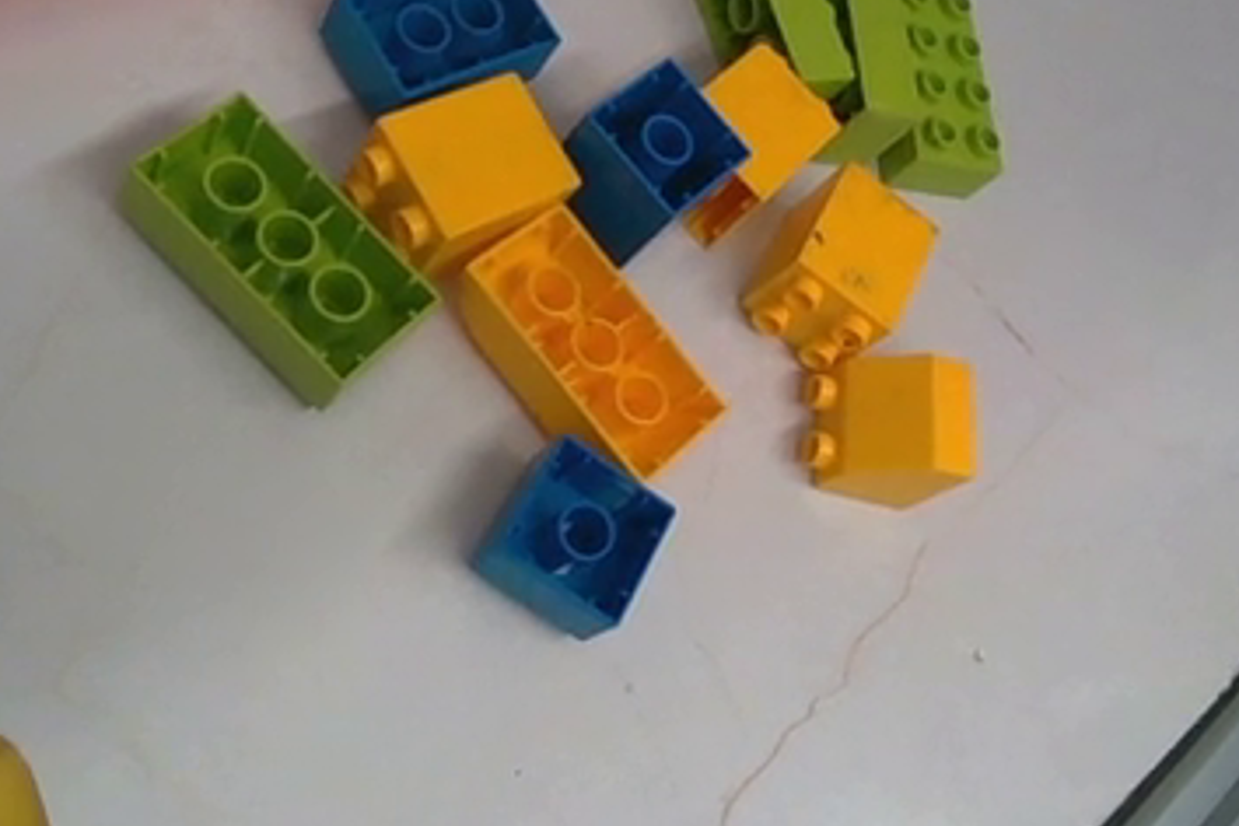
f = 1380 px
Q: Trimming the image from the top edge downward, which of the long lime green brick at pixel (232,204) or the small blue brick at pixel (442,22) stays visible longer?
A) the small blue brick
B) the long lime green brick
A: B)
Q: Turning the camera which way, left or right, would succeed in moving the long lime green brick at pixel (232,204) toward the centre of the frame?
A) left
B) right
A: A)
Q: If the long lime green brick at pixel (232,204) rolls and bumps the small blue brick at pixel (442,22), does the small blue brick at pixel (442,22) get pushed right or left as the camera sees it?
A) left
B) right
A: B)
